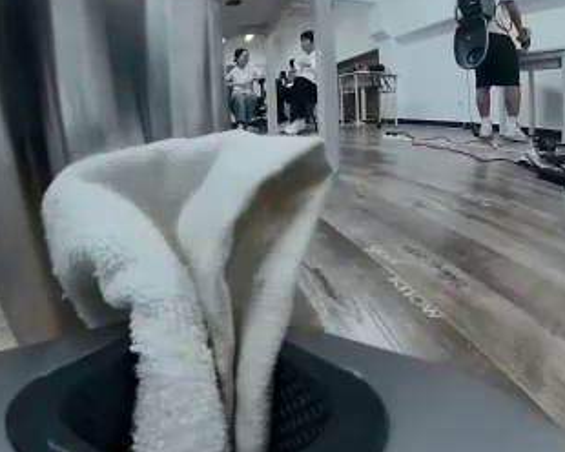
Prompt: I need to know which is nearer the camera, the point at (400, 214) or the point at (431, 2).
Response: It looks like the point at (400, 214) is nearer.

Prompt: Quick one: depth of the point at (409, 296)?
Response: That's 330 mm.

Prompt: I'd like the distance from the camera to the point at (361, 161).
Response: Depth: 1198 mm.

